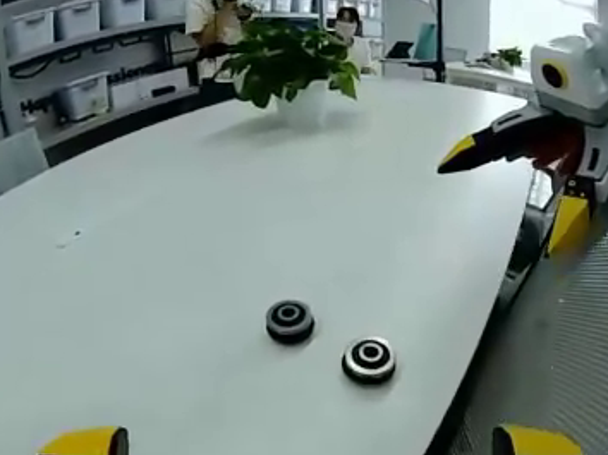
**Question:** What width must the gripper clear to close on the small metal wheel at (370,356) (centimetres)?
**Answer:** Approximately 4 cm.

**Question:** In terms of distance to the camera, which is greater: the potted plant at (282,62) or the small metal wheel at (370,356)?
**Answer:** The potted plant.

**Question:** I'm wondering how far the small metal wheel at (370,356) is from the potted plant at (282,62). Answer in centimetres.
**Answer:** Approximately 78 cm.

